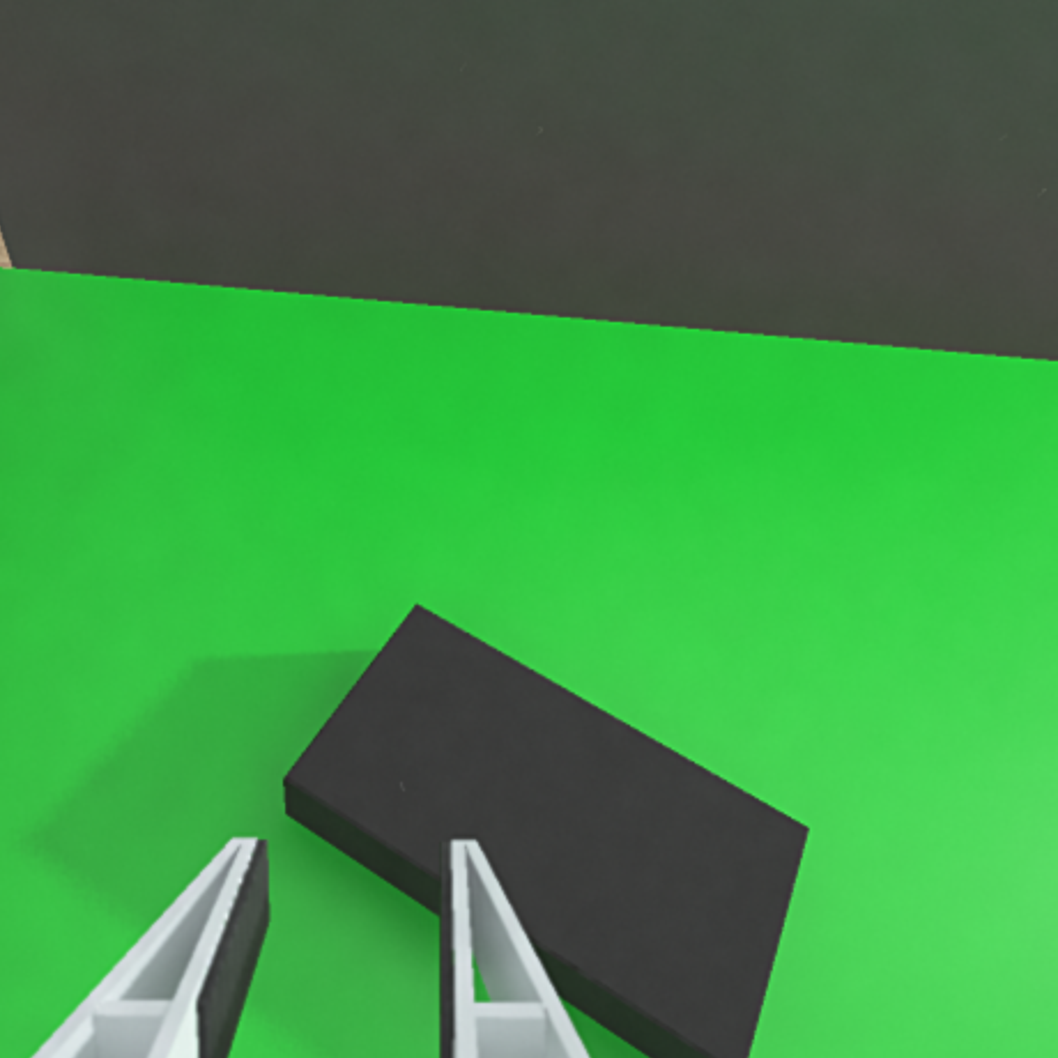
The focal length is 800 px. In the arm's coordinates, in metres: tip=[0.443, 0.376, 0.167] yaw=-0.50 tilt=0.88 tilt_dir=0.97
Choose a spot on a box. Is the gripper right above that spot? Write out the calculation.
Box: pixel (566, 838)
Going straight down, the gripper lands at: (336, 1001)
Offset right in the picture ≈ 0.050 m
Offset up in the picture ≈ 0.031 m
Picture right, in the arm's axes = (cos(yaw), sin(yaw)) = (cos(-0.50), sin(-0.50)) = (0.878, -0.479)
Picture up, in the arm's axes = (-sin(yaw), cos(yaw)) = (0.479, 0.878)
Move = offset right × picture right + offset up × picture up = 0.050 × (0.878, -0.479) + 0.031 × (0.479, 0.878) = (0.059, 0.003) m
Target = tip + move = (0.443, 0.376) + (0.059, 0.003) = (0.502, 0.379) m
Distance to move = √(0.059² + 0.003²) = 0.059 m
Lined up (within 0.02 m)? 0.059 ≥ 0.02, so no
